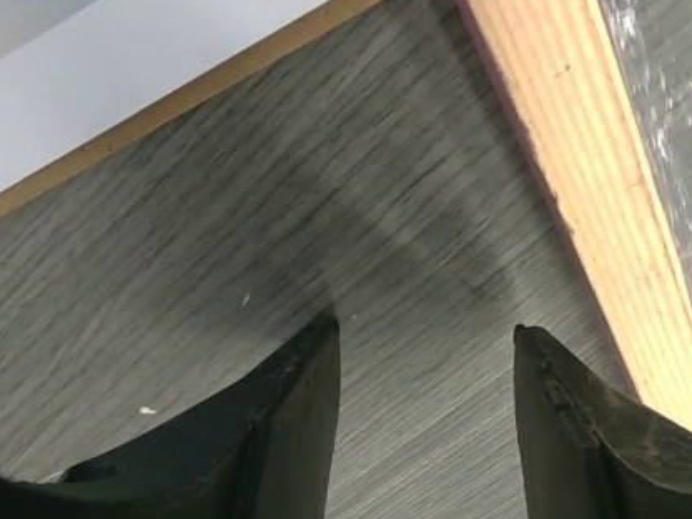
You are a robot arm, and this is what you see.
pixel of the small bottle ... Not in this picture.
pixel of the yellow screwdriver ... No yellow screwdriver visible.
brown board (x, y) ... <64, 148>
